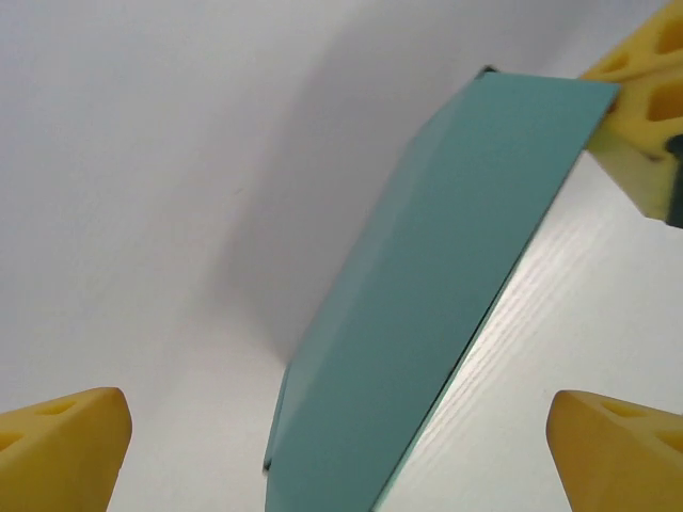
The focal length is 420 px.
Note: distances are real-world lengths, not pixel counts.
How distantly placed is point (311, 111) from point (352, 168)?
0.038 metres

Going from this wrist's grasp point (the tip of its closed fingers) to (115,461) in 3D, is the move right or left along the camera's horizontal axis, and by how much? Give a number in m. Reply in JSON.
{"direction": "left", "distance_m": 0.050}

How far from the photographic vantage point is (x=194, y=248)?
229mm

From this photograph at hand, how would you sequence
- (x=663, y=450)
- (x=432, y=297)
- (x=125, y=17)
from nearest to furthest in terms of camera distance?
1. (x=663, y=450)
2. (x=432, y=297)
3. (x=125, y=17)

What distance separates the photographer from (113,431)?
0.290 ft

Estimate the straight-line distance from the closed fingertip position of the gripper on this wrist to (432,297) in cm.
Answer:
4.2

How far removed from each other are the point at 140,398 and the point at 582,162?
0.283m

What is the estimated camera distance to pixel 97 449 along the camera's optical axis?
83 millimetres

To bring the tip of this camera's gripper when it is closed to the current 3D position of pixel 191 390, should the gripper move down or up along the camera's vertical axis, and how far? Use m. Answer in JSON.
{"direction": "down", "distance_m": 0.041}

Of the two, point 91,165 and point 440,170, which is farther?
point 91,165

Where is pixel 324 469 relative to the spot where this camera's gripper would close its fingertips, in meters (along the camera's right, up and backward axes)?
(-0.006, -0.026, -0.025)

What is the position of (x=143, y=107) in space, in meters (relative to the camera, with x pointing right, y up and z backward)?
(-0.104, 0.080, -0.223)

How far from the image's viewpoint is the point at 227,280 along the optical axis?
231mm

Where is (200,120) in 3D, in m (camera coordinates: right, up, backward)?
(-0.074, 0.074, -0.225)

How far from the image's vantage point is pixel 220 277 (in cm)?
23.1

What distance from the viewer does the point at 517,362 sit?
0.244 meters

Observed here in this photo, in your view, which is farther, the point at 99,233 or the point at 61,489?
the point at 99,233

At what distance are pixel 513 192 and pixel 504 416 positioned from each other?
18.0 centimetres

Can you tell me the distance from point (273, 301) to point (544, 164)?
0.160 metres

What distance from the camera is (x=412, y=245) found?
0.130m

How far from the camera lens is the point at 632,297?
246 millimetres

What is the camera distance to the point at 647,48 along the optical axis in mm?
111

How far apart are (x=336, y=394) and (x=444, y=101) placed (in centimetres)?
17.7

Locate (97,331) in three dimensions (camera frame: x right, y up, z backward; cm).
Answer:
(-13.2, -4.1, -22.9)

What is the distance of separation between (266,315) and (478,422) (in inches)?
5.51

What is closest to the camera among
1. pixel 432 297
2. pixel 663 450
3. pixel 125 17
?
pixel 663 450

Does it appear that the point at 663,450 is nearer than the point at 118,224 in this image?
Yes
